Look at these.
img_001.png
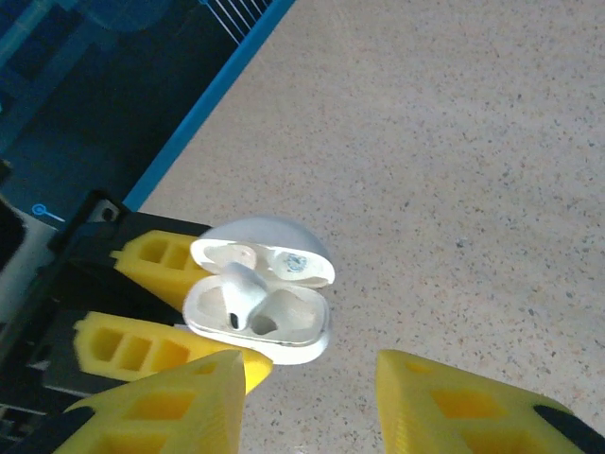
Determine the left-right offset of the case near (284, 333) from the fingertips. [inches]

0.3 left

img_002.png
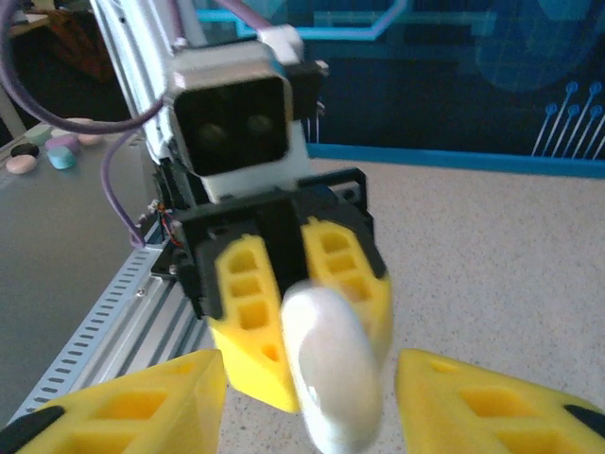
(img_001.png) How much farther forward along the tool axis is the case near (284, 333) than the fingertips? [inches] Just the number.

0.8

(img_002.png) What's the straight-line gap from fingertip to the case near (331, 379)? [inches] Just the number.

0.3

